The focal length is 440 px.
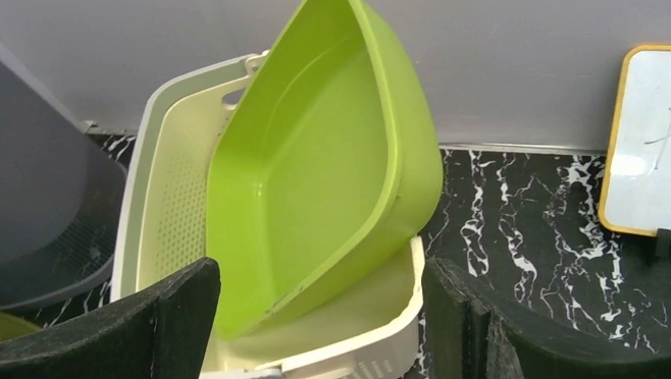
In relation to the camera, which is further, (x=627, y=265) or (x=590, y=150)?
(x=590, y=150)

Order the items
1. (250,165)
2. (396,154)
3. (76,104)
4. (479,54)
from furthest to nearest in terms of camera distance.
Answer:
(76,104), (250,165), (479,54), (396,154)

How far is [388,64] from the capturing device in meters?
0.328

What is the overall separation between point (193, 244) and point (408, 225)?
0.311m

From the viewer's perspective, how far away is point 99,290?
62.4 cm

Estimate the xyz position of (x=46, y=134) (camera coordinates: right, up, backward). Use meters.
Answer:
(-0.364, 0.068, -0.565)

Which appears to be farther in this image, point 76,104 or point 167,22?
point 76,104

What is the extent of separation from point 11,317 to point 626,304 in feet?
2.406

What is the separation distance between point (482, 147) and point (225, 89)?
1.197 ft

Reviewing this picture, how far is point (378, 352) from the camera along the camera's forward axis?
0.334m

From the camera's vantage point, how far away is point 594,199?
21.86 inches

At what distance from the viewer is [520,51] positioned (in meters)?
0.539

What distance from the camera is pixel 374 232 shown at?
0.308 metres

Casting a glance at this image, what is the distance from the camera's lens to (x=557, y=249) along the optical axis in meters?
0.526

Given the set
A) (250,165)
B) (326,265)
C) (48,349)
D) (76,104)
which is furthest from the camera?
(76,104)

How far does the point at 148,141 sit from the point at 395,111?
0.312 meters

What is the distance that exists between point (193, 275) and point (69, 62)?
766 mm

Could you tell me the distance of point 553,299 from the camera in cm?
49.3

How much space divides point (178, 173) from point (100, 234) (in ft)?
0.568

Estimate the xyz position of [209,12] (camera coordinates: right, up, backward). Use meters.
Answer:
(-0.167, 0.235, -0.605)

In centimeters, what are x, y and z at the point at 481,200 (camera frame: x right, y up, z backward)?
(19.6, -1.5, -58.8)

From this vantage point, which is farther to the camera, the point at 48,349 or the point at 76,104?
the point at 76,104

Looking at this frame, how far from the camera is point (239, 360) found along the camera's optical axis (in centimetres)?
46.5
